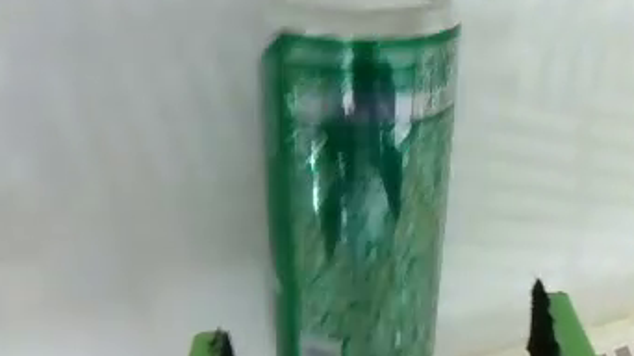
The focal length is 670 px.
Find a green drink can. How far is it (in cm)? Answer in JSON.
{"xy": [364, 227], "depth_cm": 18.6}
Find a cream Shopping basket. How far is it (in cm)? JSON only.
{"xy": [52, 78], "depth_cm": 18.7}
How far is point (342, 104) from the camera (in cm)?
17.2
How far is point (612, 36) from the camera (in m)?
0.233
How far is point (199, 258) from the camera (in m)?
0.221
